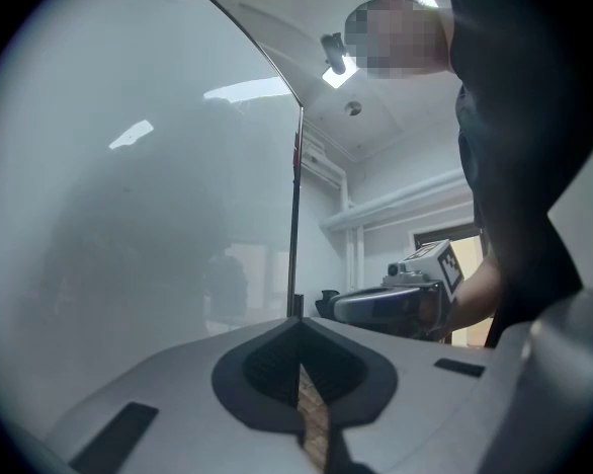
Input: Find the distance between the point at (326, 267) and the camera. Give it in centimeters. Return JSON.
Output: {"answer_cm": 215.1}
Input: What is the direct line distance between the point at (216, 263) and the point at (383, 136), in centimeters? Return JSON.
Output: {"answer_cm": 265.6}
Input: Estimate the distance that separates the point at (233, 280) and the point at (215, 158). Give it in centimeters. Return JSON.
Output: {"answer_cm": 15.6}
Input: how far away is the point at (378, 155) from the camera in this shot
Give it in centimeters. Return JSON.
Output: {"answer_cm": 200.4}
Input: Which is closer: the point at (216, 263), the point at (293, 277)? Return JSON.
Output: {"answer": "point at (216, 263)"}
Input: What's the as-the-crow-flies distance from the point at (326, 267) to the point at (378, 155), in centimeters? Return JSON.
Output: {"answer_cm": 188.5}
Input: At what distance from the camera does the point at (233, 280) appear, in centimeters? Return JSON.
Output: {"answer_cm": 18.2}
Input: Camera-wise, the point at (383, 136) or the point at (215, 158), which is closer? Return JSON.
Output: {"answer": "point at (215, 158)"}
